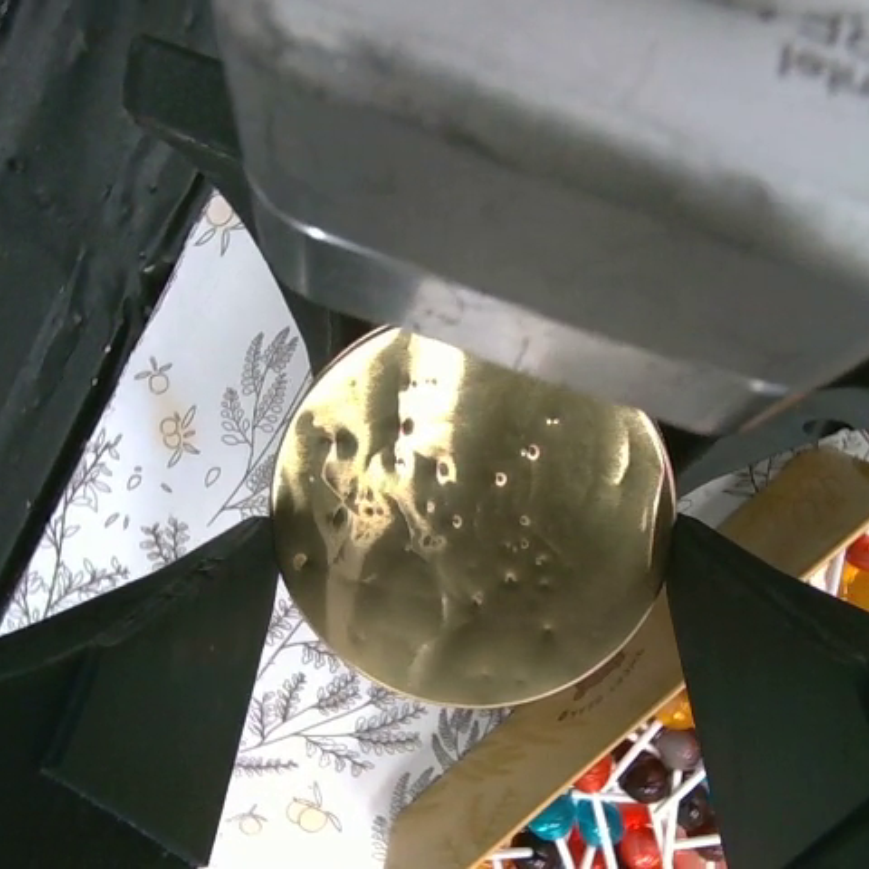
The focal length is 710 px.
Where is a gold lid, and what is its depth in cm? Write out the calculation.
Location: (471, 511)
Edge pixels: (277, 467), (653, 598)
Size in the image = sqrt((653 - 277)^2 + (598 - 467)^2) = 398 px
True size: about 7.9 cm
Depth = focal length * true size / size in the image = 710 * 7.9 / 398 = 14.1 cm
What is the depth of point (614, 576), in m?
0.140
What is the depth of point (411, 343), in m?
0.136
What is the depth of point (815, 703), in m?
0.083
